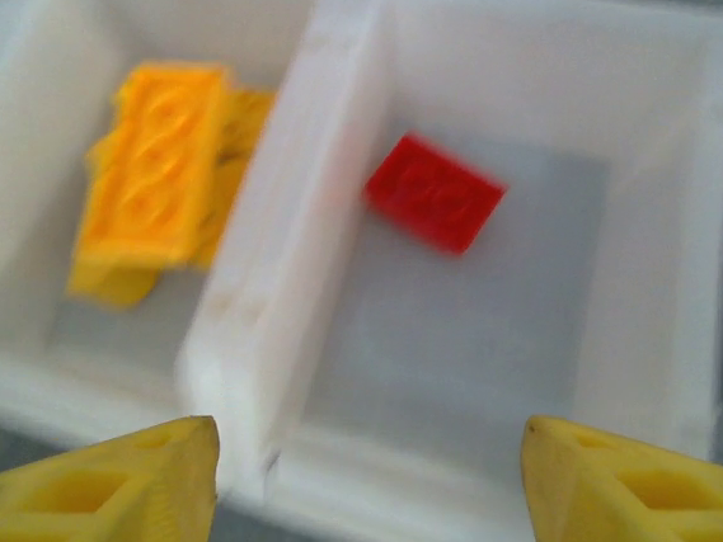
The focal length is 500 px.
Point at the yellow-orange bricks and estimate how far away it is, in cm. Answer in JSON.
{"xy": [162, 168], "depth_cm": 15.0}
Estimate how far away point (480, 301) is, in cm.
20.5
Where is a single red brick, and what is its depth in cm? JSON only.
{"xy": [435, 191], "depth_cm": 19.9}
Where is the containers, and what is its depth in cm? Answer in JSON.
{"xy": [275, 271], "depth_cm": 13.5}
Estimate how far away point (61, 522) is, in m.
0.06
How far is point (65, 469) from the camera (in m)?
0.07
